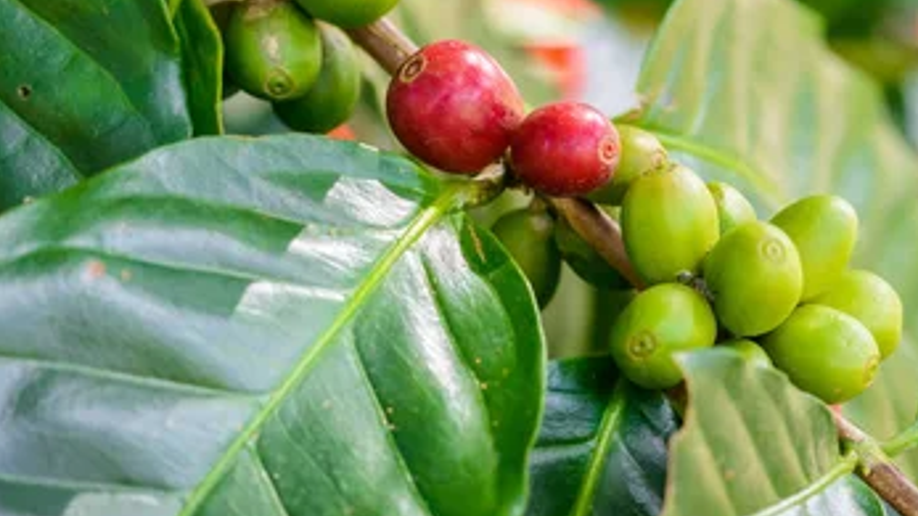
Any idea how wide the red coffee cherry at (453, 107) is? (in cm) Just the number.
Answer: 1.4
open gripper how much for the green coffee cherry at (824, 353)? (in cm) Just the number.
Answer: 1.2
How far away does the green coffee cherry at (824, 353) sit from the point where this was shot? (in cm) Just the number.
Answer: 20.1
